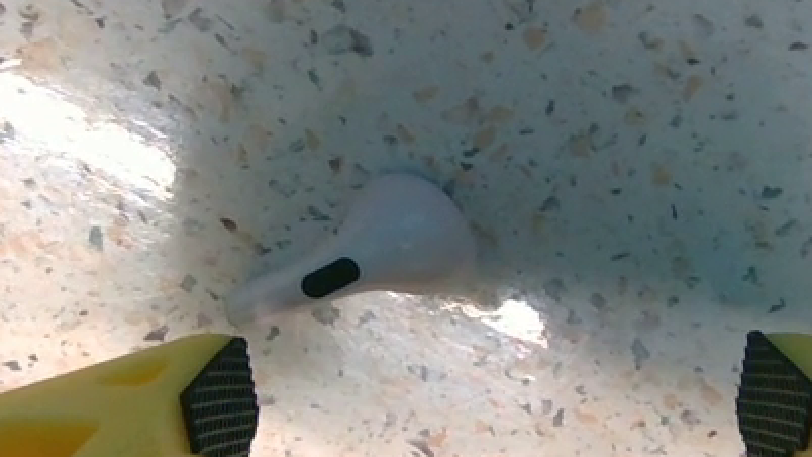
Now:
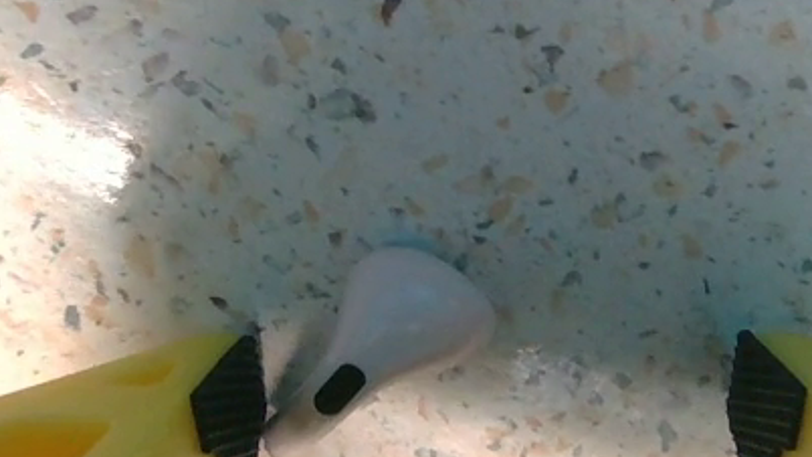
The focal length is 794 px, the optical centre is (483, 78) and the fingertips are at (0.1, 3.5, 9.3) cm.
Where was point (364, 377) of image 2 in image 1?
[357, 275]
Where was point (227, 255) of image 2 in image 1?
[236, 180]
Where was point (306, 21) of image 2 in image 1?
out of view
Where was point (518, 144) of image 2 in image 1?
[500, 77]
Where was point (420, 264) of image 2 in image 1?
[412, 190]
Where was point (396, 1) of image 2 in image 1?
out of view
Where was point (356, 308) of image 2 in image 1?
[354, 231]
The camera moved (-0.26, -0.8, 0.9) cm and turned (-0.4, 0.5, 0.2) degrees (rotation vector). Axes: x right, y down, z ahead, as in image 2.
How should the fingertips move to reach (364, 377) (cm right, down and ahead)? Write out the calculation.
In image 1: (357, 275)
Lens distortion: small
Without the rotation = (357, 275) rotated by (0.4, -0.5, -0.2) degrees = (351, 270)
Shift in y = 270 - 377 = -107 px
Pixels from centre = 270 - 78 = 192 px
Depth = (focal length · move down - pixels from centre · move ahead) / shift = (794 · (-0.8) - 192 · 0.9) / (-107) = (-635.2 - 172.8) / (-107) = -808 / (-107) = 7.6 cm
Right of the camera = (x - centre x) · depth / focal length = (364 - 483) · 7.6 / 794 = -1.1 cm
Down from the camera = (y - centre y) · depth / focal length = (377 - 78) · 7.6 / 794 = 2.9 cm
Offset = (right, down, depth) - fingertips = (-1.1, 2.9, 7.6) - (0.1, 3.5, 9.3) = (-1.2, -0.6, -1.7) cm
Between the fingers? maybe
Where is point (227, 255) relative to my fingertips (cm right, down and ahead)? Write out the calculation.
In image 1: (236, 180)
Lens distortion: small
Without the rotation = (236, 180) rotated by (0.4, -0.5, -0.2) degrees = (229, 176)
Shift in y = 176 - 255 = -79 px
Pixels from centre = 176 - 78 = 98 px
Depth = (focal length · move down - pixels from centre · move ahead) / shift = (794 · (-0.8) - 98 · 0.9) / (-79) = (-635.2 - 88.2) / (-79) = -723.4 / (-79) = 9.2 cm
Right of the camera = (x - centre x) · depth / focal length = (227 - 483) · 9.2 / 794 = -3.0 cm
Down from the camera = (y - centre y) · depth / focal length = (255 - 78) · 9.2 / 794 = 2.1 cm
Offset = (right, down, depth) - fingertips = (-3.0, 2.1, 9.2) - (0.1, 3.5, 9.3) = (-3.1, -1.4, -0.1) cm
Between the fingers? maybe
